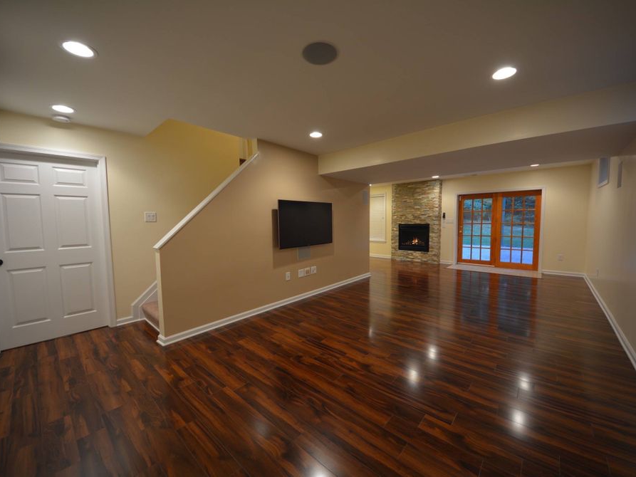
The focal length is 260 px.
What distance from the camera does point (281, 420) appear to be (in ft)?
5.61

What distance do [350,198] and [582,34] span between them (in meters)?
3.80

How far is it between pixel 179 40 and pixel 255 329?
277 cm

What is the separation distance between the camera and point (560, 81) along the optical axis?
2.02 meters

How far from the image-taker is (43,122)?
283cm

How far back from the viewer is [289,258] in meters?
4.07

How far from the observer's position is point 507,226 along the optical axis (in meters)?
6.23

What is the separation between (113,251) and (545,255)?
8139mm

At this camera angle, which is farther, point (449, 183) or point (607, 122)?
point (449, 183)

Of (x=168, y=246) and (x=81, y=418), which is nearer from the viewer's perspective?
(x=81, y=418)

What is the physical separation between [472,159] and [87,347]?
505 centimetres

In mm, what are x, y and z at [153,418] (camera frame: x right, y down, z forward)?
(-1100, 1211, 1767)

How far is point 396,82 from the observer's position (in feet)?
6.81

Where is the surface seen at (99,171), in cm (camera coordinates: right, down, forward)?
(-258, -79, 314)

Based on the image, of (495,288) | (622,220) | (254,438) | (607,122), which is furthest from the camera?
(495,288)

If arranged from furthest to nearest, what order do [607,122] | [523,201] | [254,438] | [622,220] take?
[523,201]
[622,220]
[607,122]
[254,438]

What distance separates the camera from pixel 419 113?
8.72 feet

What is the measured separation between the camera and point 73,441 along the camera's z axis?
1601 mm

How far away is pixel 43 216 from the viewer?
2.88 meters

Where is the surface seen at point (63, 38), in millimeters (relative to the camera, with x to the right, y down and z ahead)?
(-1521, -1197, 1590)

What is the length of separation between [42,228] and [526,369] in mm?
4983

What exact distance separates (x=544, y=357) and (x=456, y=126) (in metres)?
2.50

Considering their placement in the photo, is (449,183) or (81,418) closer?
(81,418)
